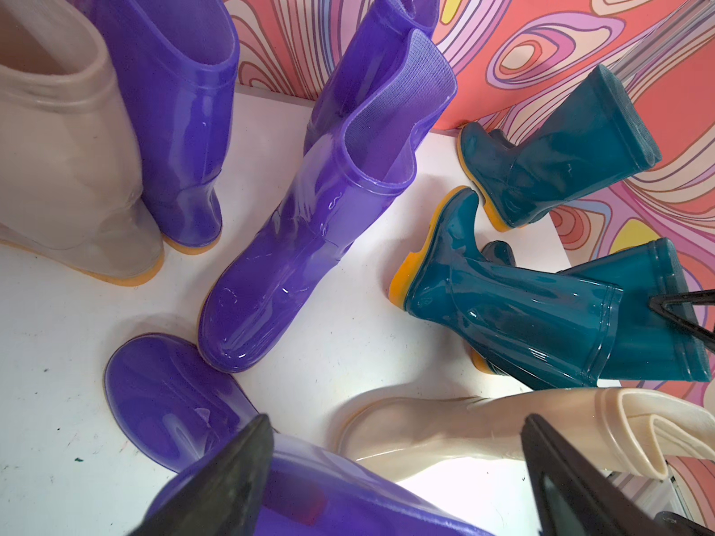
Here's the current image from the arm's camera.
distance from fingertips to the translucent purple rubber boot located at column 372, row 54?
It's 28.6cm.
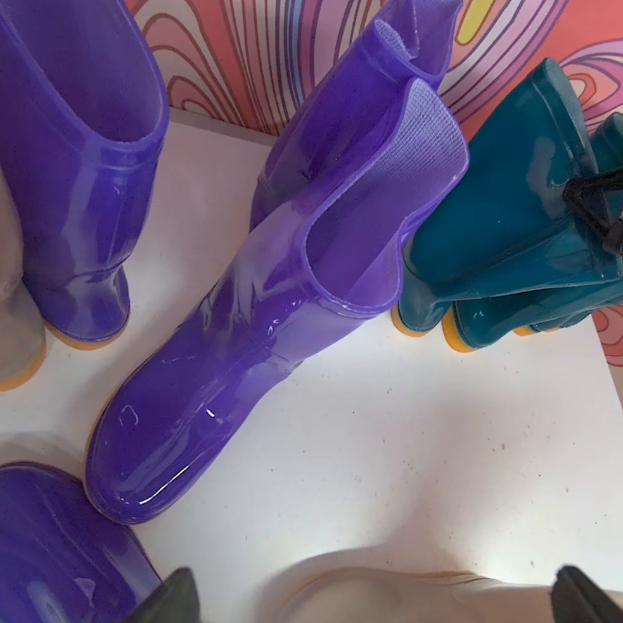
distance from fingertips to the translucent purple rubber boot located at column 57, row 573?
It's 26.4cm.
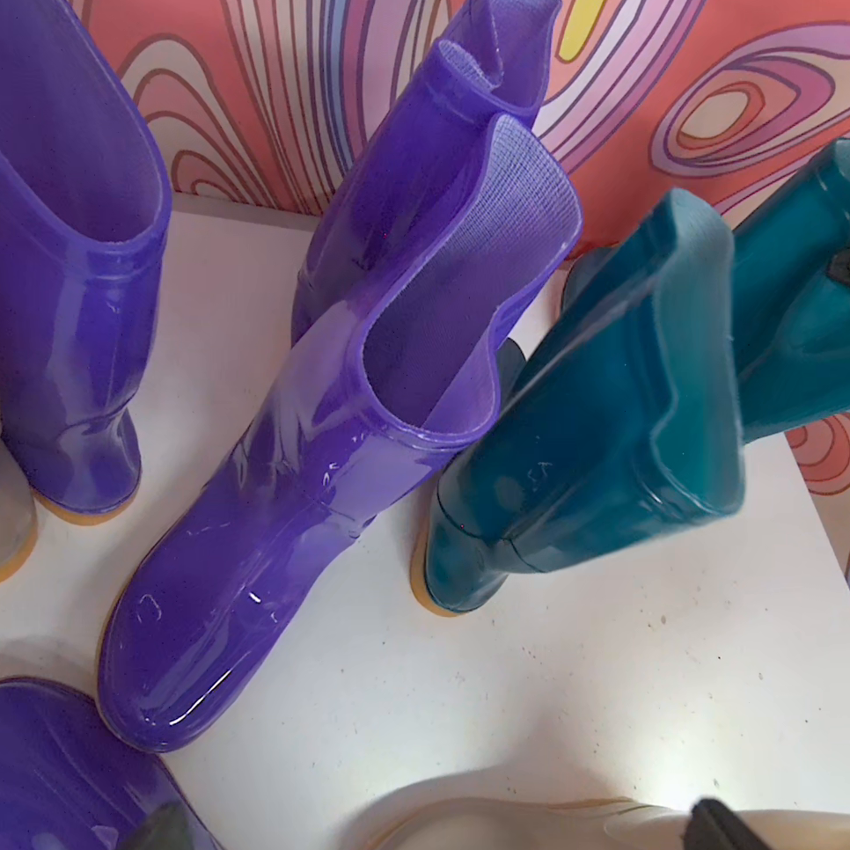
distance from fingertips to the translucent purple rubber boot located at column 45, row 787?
It's 26.9cm.
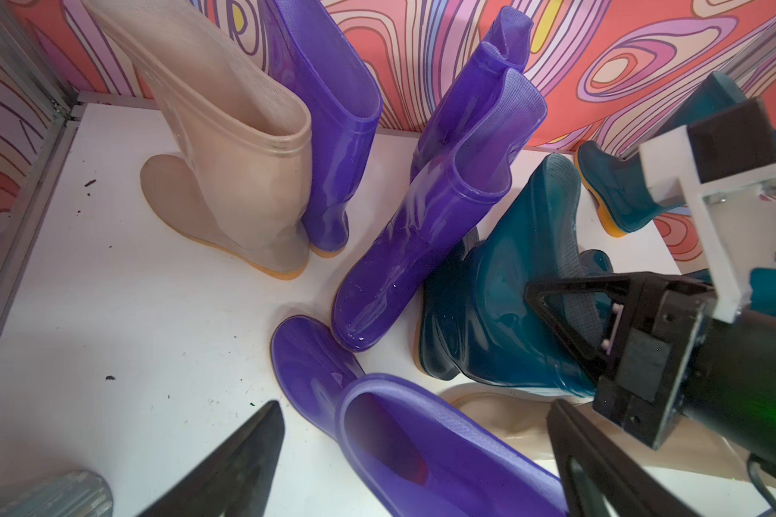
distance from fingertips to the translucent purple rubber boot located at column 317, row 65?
It's 22.3cm.
